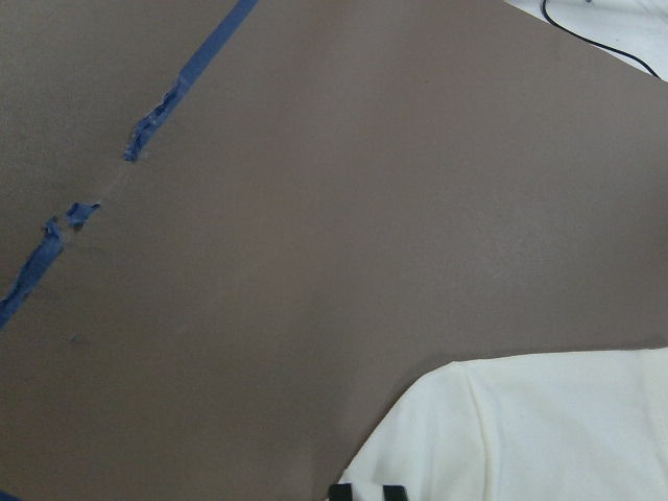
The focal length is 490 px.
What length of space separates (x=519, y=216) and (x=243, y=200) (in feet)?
0.505

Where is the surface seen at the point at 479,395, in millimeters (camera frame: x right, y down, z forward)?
(66, 65, 221)

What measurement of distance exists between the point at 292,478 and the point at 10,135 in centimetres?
19.8

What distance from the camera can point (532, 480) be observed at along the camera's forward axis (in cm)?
21.2

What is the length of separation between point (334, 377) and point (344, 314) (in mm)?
29

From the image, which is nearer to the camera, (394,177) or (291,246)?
(291,246)

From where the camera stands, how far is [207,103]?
0.844 ft

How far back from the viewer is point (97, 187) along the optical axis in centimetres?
22.3

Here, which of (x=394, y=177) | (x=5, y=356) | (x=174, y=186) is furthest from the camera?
(x=394, y=177)

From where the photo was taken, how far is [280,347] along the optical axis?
8.33 inches

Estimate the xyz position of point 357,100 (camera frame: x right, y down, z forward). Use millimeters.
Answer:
(13, -89, 284)

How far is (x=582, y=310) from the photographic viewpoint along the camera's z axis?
0.258 meters

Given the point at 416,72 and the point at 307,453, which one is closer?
the point at 307,453

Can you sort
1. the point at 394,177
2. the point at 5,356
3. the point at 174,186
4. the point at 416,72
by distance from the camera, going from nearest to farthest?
the point at 5,356
the point at 174,186
the point at 394,177
the point at 416,72

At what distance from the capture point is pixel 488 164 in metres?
0.287

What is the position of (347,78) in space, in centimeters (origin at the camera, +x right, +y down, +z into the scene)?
(0.7, -10.4, 28.9)

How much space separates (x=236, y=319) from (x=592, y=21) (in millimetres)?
584

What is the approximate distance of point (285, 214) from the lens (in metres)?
0.240

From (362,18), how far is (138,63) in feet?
0.475

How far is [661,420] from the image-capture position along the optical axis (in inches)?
9.47

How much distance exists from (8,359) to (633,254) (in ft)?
1.044

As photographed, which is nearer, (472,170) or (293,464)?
(293,464)

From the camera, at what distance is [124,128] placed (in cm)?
23.9
